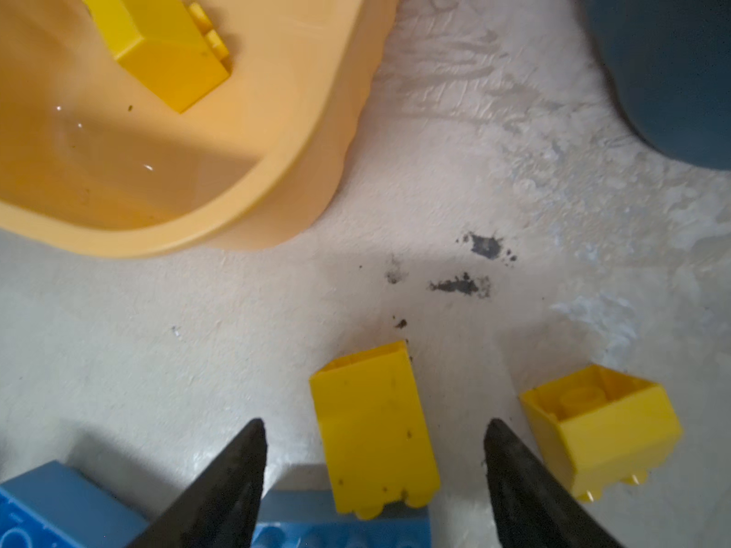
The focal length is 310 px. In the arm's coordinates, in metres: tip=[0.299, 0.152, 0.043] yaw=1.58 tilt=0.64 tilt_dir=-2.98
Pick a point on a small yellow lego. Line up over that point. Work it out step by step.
Small yellow lego: pixel (370, 403)
Where the gripper would land: (372, 446)
Offset right in the image ≈ -0.001 m
Offset up in the image ≈ 0.012 m
Image right, in the arm's axes = (cos(yaw), sin(yaw)) = (cos(1.58), sin(1.58)) = (-0.009, 1.000)
Image up, in the arm's axes = (-sin(yaw), cos(yaw)) = (-1.000, -0.009)
Move = offset right × image right + offset up × image up = -0.001 × (-0.009, 1.000) + 0.012 × (-1.000, -0.009) = (-0.012, -0.001) m
New position = tip + move = (0.299, 0.152) + (-0.012, -0.001) = (0.287, 0.151) m
Distance to move = √((-0.012)² + (-0.001)²) = 0.012 m
Lined up already (within 0.02 m)? 0.012 < 0.02, so yes
